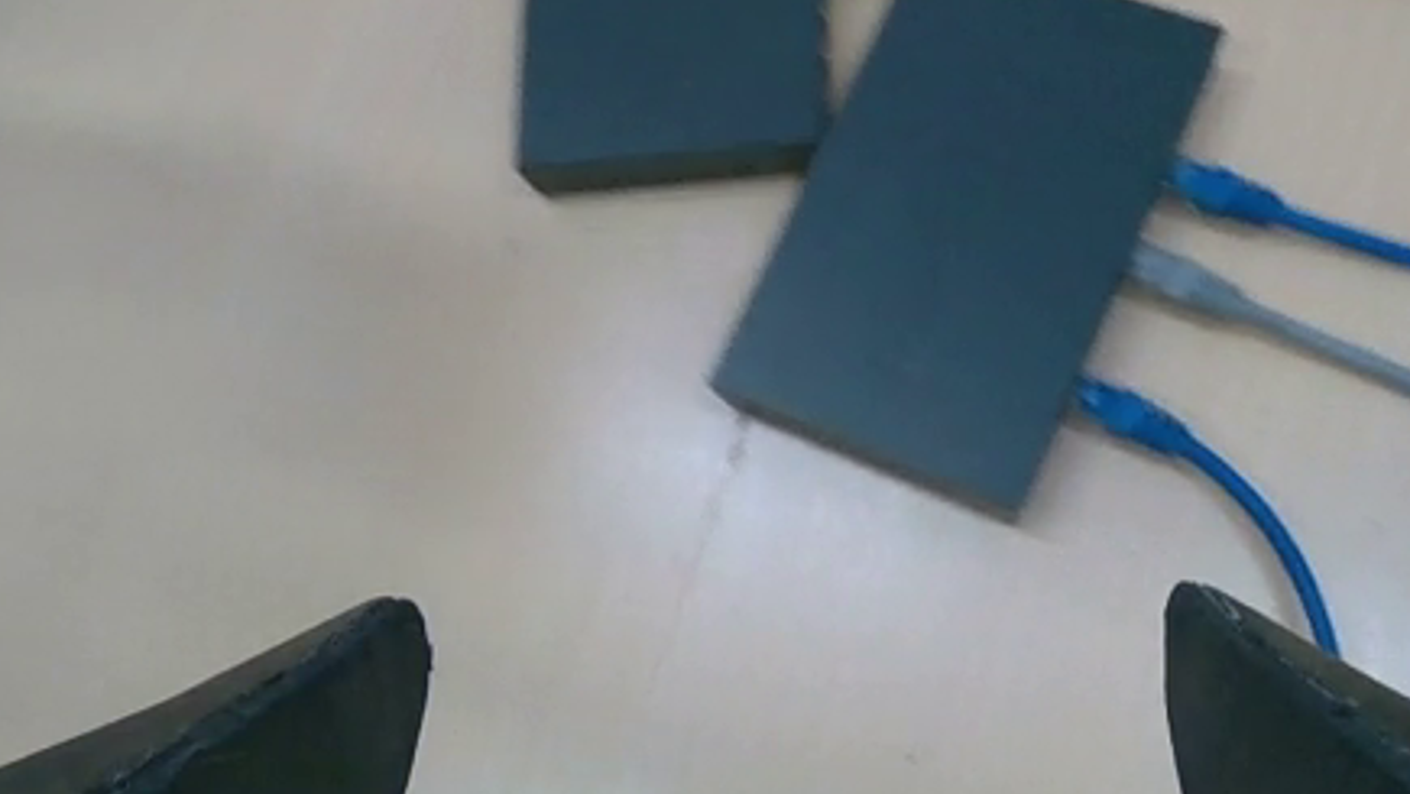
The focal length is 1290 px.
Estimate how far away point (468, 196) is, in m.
0.432
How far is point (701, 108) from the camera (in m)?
0.401
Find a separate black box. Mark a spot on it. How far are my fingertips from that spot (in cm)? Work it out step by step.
Where the fingertips would meet: at (791, 626), depth ≈ 14.9 cm
Separate black box: at (941, 280), depth ≈ 37.7 cm
Ahead = object depth − fingertip depth = 37.7 − 14.9 = 22.8 cm
Right of the fingertips ≈ 3.6 cm
Down from the fingertips ≈ -7.2 cm
Distance = √(ahead² + right² + down²) = √(22.8² + 3.6² + (-7.2)²) = 24.2 cm
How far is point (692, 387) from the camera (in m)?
0.405
